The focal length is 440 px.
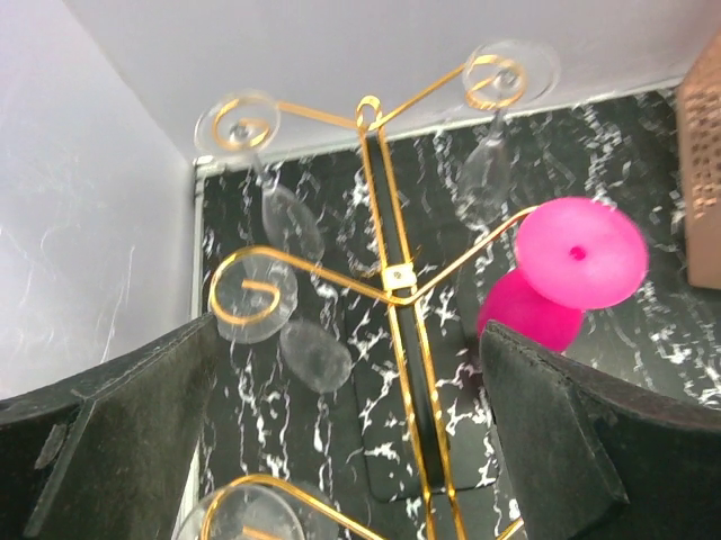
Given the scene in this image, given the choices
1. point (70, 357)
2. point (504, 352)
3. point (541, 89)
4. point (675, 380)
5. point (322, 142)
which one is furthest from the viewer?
point (322, 142)

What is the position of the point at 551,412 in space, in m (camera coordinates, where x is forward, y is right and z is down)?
(0.094, 0.043, 0.030)

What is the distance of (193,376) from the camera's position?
12.5cm

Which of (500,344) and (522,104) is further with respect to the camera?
(522,104)

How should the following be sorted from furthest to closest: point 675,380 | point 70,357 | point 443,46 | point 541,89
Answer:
point 443,46
point 675,380
point 70,357
point 541,89

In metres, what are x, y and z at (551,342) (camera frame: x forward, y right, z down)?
(0.347, 0.158, 0.055)

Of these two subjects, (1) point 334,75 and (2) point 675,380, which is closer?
(2) point 675,380

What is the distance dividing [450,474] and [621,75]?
0.662 meters

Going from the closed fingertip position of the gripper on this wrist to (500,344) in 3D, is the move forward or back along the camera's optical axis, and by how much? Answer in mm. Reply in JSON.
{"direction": "back", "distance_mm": 23}

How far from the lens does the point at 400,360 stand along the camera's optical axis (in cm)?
26.3

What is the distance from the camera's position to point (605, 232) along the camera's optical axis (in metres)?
0.273

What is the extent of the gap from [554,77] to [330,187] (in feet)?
1.253

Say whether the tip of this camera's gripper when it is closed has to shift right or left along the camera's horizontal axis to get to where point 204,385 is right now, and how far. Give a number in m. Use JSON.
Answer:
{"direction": "left", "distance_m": 0.043}

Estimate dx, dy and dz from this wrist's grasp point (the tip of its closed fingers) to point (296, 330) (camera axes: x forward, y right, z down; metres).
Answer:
(0.203, -0.042, 0.027)

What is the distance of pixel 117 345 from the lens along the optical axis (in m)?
0.477

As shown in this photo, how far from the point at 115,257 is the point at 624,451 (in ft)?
1.742

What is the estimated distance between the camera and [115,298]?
0.486 m

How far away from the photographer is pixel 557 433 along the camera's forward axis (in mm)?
91

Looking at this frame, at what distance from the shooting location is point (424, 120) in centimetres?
68.1

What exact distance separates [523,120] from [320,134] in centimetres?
30.8

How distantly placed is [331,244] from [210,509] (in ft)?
1.404

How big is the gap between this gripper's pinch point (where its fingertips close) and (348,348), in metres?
0.398

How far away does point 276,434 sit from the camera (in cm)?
52.8

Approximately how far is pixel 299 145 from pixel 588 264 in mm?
528

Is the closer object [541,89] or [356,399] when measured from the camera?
[541,89]

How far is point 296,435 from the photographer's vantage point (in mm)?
525

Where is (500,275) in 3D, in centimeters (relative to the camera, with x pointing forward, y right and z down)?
(56.8, 19.1, 0.3)
